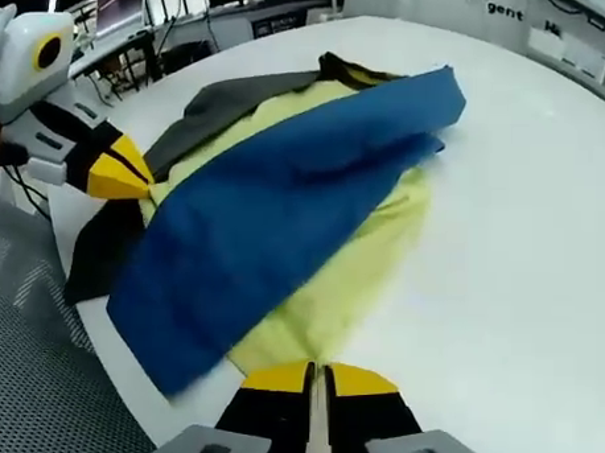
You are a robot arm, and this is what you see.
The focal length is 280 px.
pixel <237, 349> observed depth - 13.0 cm.
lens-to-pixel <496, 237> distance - 16.1 cm.
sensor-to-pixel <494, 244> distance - 15.8 cm.
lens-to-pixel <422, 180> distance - 19.0 cm.
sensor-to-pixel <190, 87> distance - 41.0 cm.
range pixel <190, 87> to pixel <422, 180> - 41.0 cm.
